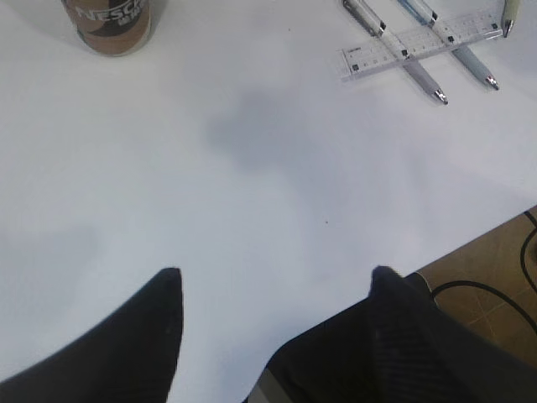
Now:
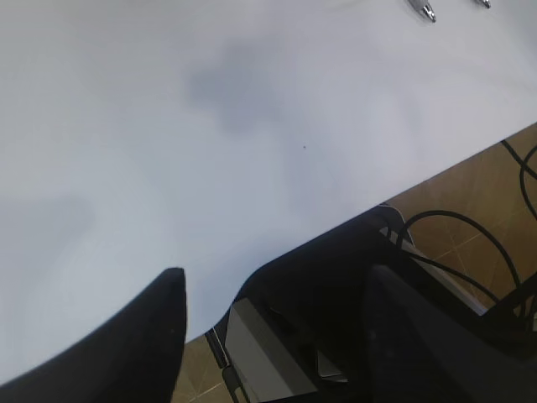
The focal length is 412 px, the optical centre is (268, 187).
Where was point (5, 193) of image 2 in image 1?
[47, 270]
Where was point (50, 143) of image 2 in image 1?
[91, 222]
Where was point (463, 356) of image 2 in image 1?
on the gripper
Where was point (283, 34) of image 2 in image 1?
[305, 119]
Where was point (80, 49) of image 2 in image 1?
[122, 137]
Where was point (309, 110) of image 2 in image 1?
[330, 187]
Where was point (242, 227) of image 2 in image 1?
[268, 302]
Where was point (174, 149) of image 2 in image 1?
[204, 225]
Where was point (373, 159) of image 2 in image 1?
[395, 234]
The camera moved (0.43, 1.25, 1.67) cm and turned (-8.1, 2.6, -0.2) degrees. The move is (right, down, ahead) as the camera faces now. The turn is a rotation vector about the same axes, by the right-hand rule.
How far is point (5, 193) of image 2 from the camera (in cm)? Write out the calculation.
In image 1: (47, 270)
Lens distortion: small
Corrected for the turn = (47, 270) rotated by (8.1, -2.6, 0.2) degrees = (26, 211)
Disparity in x = 26 - 5 = 21 px
Pixels from centre = 26 - 268 = -242 px
Depth = (focal length * move right - pixels from centre * move ahead) / disparity = (412 * 0.43 - (-242) * 1.67) / 21 = (177.16 - (-404.14)) / 21 = 581.3 / 21 = 27.7 cm
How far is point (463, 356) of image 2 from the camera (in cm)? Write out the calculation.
In image 1: it moves with the camera, so can't triangulate
Estimated depth ≈ 7.5 cm
